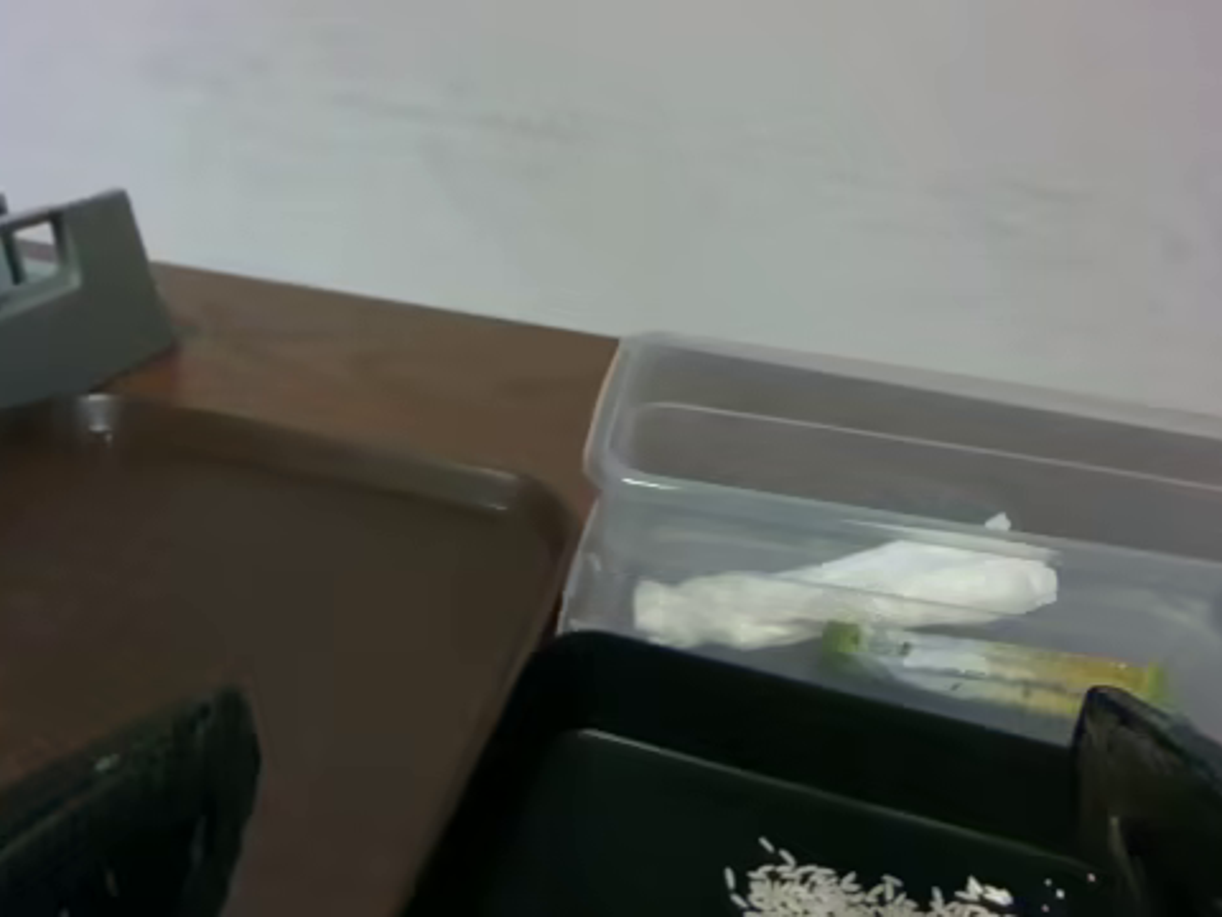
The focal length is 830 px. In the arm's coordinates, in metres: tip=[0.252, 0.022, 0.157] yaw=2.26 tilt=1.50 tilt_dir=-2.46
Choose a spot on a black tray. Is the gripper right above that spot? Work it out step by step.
Black tray: pixel (660, 742)
Spot straight below the gripper: below the image
Error right in the image: about 0.016 m
Error up in the image: about 0.146 m
Image right, in the arm's axes = (cos(yaw), sin(yaw)) = (cos(2.26), sin(2.26)) = (-0.636, 0.772)
Image up, in the arm's axes = (-sin(yaw), cos(yaw)) = (-0.772, -0.636)
Move = error right * image right + error up * image up = 0.016 * (-0.636, 0.772) + 0.146 * (-0.772, -0.636) = (-0.123, -0.081) m
Target = tip + move = (0.252, 0.022) + (-0.123, -0.081) = (0.129, -0.059) m
Length of the move = sqrt((-0.123)^2 + (-0.081)^2) = 0.147 m
Lined up (within 0.02 m)? 0.147 >= 0.02, so no
